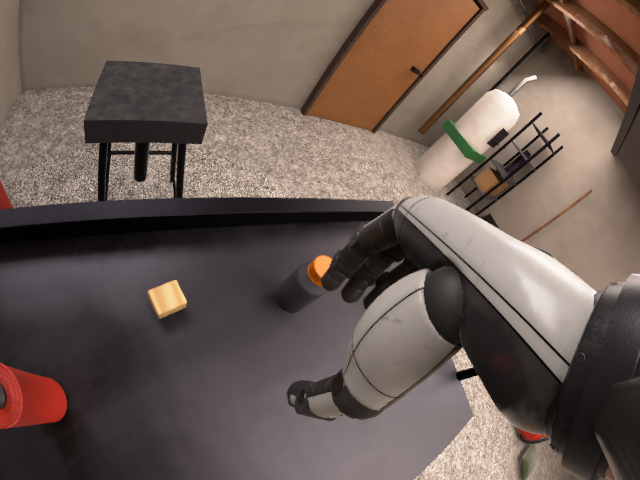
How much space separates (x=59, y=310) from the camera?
11.65 inches

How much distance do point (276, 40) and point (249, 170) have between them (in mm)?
1249

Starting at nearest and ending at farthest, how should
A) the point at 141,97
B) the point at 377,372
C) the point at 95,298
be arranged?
the point at 377,372, the point at 95,298, the point at 141,97

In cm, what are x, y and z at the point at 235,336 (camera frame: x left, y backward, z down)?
(14.4, -44.5, 16.5)

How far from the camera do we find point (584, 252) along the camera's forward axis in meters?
2.722

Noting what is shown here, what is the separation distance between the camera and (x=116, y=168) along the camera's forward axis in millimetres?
1421

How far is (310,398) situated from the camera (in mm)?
148

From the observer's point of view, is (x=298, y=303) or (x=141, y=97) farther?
(x=141, y=97)

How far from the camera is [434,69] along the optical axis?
2.872 meters

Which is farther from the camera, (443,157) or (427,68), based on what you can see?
(443,157)

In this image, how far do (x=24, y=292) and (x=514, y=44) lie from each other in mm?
4963

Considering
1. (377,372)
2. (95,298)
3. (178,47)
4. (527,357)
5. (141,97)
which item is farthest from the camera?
(178,47)

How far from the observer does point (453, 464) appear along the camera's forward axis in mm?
1495

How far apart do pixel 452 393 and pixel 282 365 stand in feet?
1.616

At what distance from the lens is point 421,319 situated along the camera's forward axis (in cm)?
9.4

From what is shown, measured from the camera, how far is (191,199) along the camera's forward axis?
47.9 cm

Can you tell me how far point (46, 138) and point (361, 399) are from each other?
91.44 inches

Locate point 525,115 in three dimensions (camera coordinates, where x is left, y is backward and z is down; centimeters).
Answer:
(-319.5, -323.0, -193.6)

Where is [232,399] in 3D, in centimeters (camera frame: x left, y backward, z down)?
(14.0, -38.3, 25.5)

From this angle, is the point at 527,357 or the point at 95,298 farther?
the point at 95,298

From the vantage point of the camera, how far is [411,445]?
481 millimetres

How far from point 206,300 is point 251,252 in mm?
140

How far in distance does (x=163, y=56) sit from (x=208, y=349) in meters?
2.410
